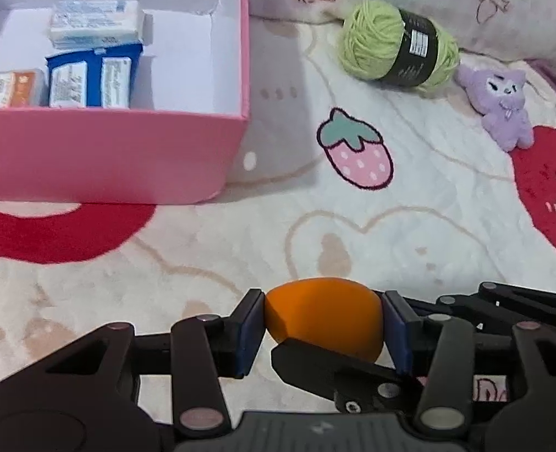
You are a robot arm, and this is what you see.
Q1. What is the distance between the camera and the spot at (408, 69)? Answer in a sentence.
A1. The spot at (408, 69) sits about 345 mm away.

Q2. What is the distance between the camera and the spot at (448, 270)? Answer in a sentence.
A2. The spot at (448, 270) sits about 319 mm away.

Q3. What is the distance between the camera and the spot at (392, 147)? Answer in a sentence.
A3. The spot at (392, 147) sits about 355 mm away.

